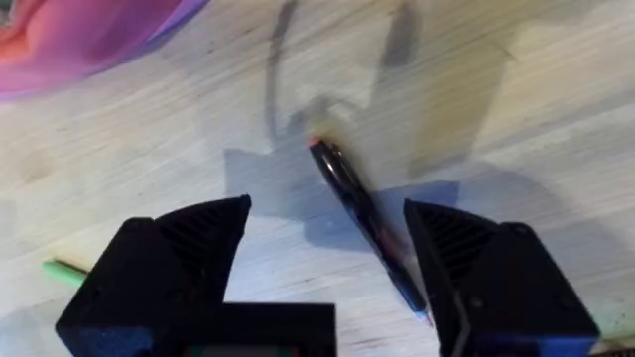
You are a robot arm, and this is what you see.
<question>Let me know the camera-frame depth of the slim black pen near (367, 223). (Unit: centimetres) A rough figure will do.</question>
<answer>Approx. 22 cm</answer>
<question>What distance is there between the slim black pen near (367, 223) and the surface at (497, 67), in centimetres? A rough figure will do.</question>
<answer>Approx. 11 cm</answer>
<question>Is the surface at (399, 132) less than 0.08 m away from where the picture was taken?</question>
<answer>No</answer>
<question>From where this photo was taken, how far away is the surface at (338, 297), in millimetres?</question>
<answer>Approx. 252 mm</answer>
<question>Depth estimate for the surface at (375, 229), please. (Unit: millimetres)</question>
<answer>Approx. 219 mm</answer>
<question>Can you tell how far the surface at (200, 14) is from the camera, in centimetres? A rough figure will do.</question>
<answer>Approx. 20 cm</answer>
